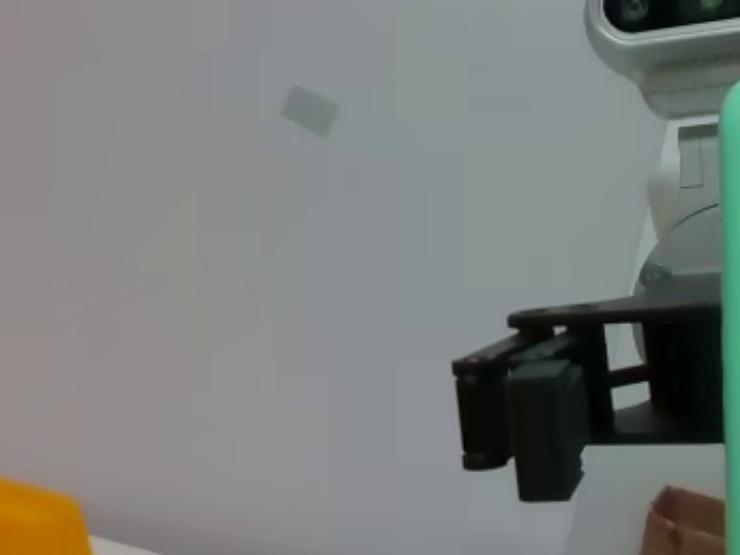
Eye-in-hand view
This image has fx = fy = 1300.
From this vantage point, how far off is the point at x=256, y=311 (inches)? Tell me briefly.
Looking through the camera, the point at x=256, y=311 is about 30.5 inches away.
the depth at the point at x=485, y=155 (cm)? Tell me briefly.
The distance between the lens and the point at x=485, y=155 is 75.4 centimetres.
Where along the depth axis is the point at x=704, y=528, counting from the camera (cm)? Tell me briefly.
The point at x=704, y=528 has a depth from the camera of 263.3 centimetres.
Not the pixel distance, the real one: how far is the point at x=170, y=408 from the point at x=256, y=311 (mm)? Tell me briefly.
The estimated distance from the point at x=256, y=311 to the point at x=170, y=408 is 77 millimetres.
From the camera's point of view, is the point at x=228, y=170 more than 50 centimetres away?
Yes
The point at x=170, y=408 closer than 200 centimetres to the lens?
Yes
